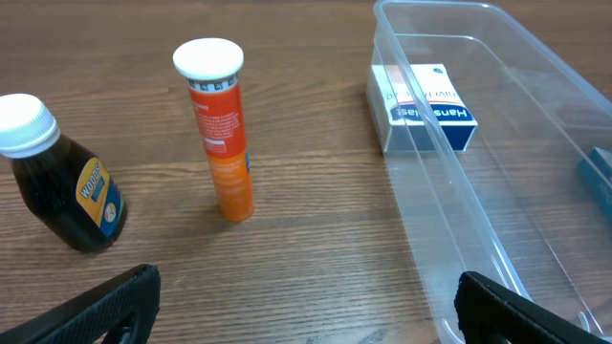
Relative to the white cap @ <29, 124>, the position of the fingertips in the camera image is lower.
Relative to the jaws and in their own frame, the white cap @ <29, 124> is 0.140 meters left, 0.026 meters up and 0.079 meters forward.
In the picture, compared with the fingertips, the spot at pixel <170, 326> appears lower.
